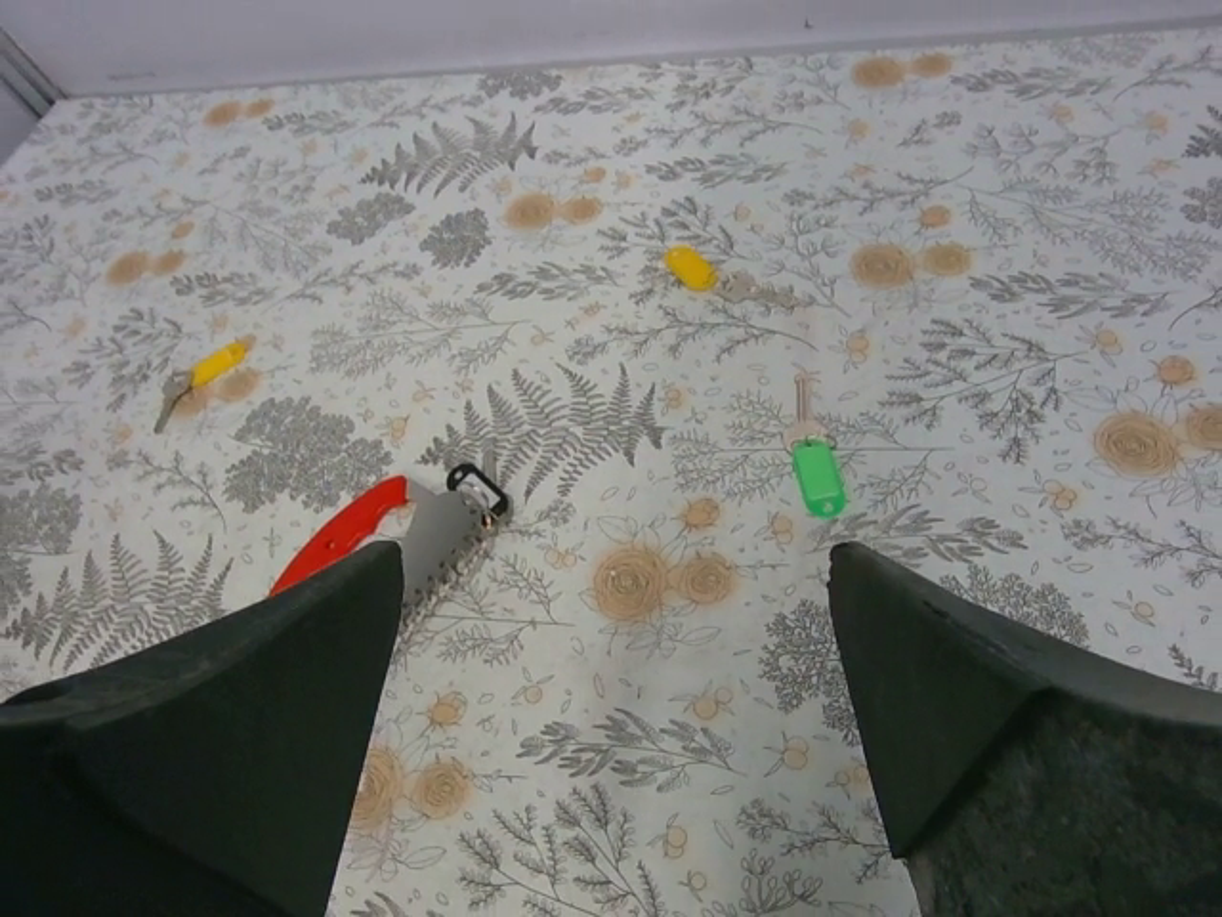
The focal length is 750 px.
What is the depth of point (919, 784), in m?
0.105
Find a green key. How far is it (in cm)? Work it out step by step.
Pixel: (816, 469)
Edge pixels: (806, 440), (832, 516)
Apparent span = √((832 − 806)² + (516 − 440)²) = 80 px
True span ≈ 4.6 cm
Depth = focal length × true span ÷ apparent span = 750 × 4.6 ÷ 80 = 43.1 cm
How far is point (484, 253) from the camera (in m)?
0.555
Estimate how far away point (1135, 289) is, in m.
0.437
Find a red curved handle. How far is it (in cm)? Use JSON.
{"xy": [354, 524], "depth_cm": 45.2}
